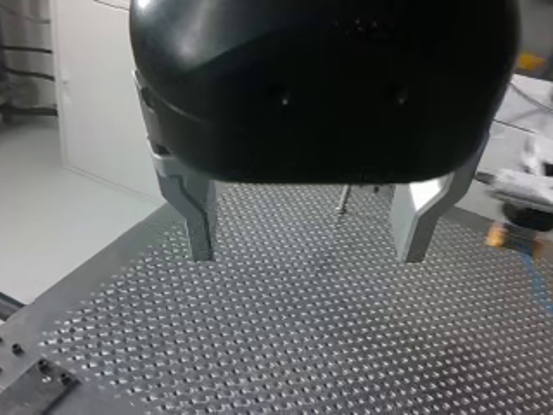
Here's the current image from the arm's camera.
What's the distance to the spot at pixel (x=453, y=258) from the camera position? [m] Its depth is about 0.860 m.
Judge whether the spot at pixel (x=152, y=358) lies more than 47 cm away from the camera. Yes.
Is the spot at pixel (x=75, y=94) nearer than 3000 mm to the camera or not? Yes.
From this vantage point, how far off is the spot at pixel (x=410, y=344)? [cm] The spot at pixel (x=410, y=344) sits about 68.0 cm away.
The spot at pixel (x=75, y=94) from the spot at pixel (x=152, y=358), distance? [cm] I'd say 155.5 cm.
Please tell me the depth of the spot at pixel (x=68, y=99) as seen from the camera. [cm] The depth is 193.7 cm.
